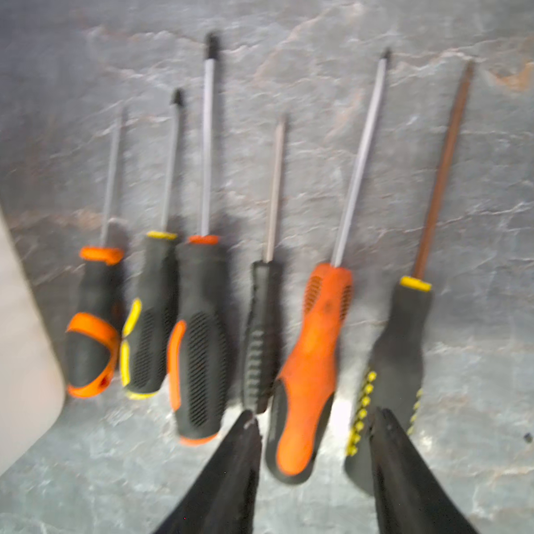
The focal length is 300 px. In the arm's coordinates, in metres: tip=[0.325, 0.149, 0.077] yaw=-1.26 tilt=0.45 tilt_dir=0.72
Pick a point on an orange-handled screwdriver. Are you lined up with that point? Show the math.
Orange-handled screwdriver: pixel (313, 333)
Spot straight below the gripper: (332, 370)
Error right in the picture ≈ -0.008 m
Error up in the picture ≈ 0.016 m
Picture right, in the arm's axes = (cos(yaw), sin(yaw)) = (cos(-1.26), sin(-1.26)) = (0.306, -0.952)
Picture up, in the arm's axes = (-sin(yaw), cos(yaw)) = (0.952, 0.306)
Move = error right × picture right + error up × picture up = -0.008 × (0.306, -0.952) + 0.016 × (0.952, 0.306) = (0.013, 0.013) m
New position = tip + move = (0.325, 0.149) + (0.013, 0.013) = (0.338, 0.162) m
Length of the move = √(0.013² + 0.013²) = 0.018 m
Lined up (within 0.02 m)? 0.018 < 0.02, so yes
